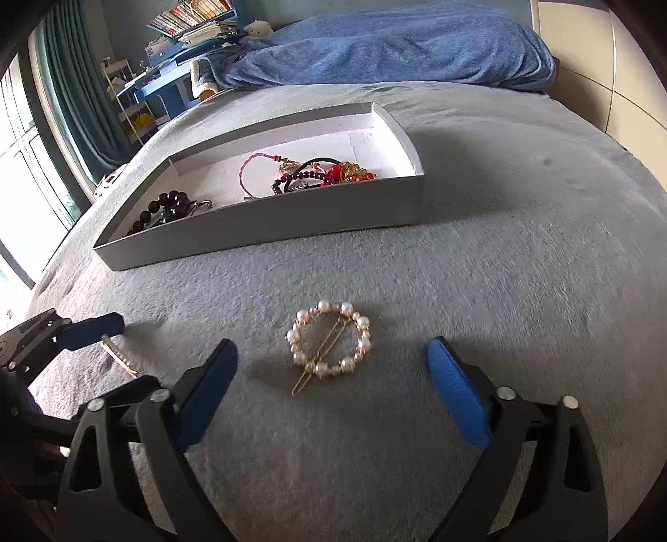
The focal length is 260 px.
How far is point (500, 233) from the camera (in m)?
0.145
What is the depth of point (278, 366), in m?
0.115
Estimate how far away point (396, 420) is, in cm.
9.1
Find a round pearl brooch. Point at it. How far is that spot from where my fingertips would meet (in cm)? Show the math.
Where the fingertips would meet: pixel (332, 344), depth ≈ 12.9 cm
Round pearl brooch: pixel (316, 365), depth ≈ 10.7 cm
Forward = object depth - fingertip depth = 10.7 - 12.9 = -2.2 cm
Right of the fingertips ≈ -0.7 cm
Down from the fingertips ≈ 0.4 cm
Straight-line distance = sqrt(forward^2 + right^2 + down^2) = sqrt((-2.2)^2 + (-0.7)^2 + 0.4^2) = 2.3 cm
